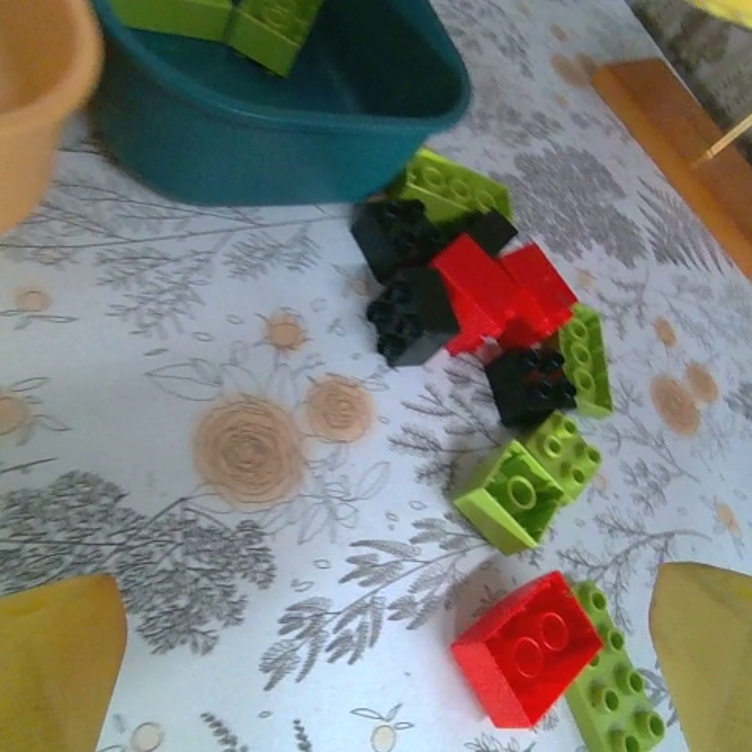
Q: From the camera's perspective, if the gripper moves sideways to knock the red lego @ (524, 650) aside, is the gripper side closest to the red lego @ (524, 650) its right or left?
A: Right
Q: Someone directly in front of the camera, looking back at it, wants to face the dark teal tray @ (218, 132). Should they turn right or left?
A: Right
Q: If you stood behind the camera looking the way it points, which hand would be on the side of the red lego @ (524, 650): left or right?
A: Right
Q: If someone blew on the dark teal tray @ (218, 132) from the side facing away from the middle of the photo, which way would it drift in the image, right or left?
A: Right
